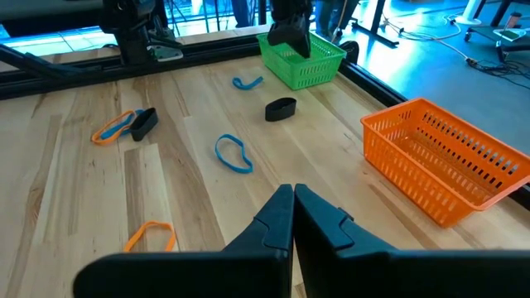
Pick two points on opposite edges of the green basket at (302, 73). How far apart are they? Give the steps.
Physical span ≈ 15.3 cm
Edge pixels: (263, 61), (340, 61)
Apparent span = 340 - 263 = 77 px
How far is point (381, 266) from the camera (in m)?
0.040
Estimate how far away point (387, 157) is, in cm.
30.9
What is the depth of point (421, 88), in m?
2.184
